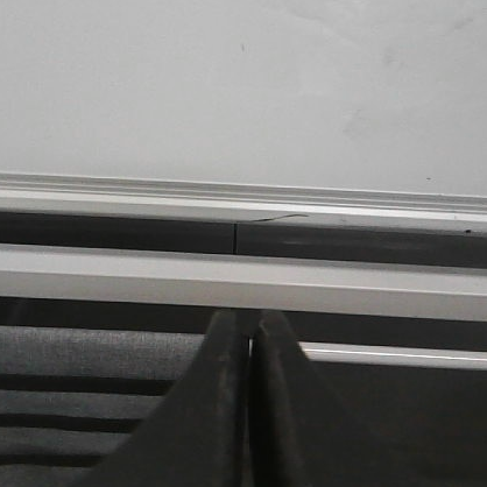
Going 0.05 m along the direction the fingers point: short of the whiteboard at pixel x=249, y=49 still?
Yes

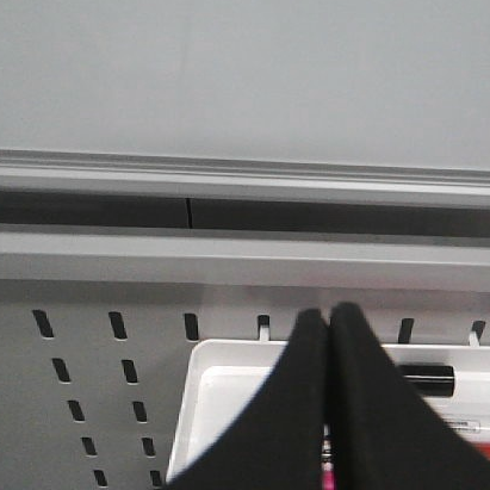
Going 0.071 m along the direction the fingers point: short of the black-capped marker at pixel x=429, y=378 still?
Yes

